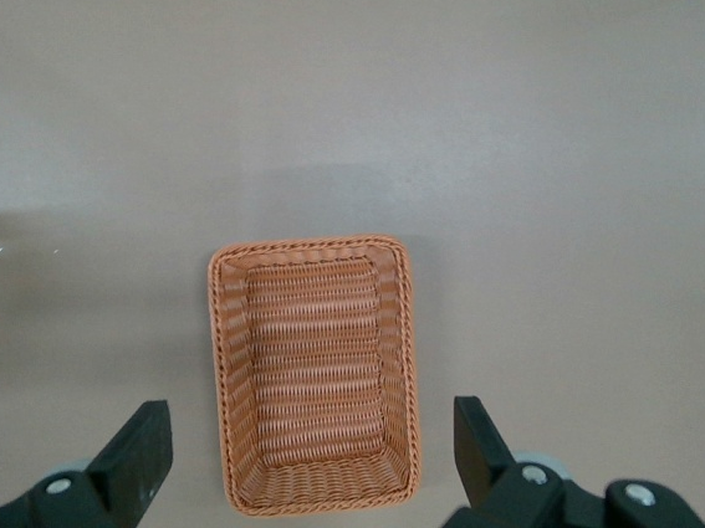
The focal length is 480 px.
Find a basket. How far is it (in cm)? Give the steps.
Position in the image: (312, 334)
Endpoints: (217, 382), (413, 368)
Span in pixels = sqrt((413 - 217)^2 + (382 - 368)^2) = 196 px
Physical span ≈ 24.2 cm
Distance from the camera = focal length * physical span / span in pixels = 480 * 24.2 / 196 = 59.3 cm
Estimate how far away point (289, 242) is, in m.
0.584
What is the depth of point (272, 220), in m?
0.642
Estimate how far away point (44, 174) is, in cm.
63.1
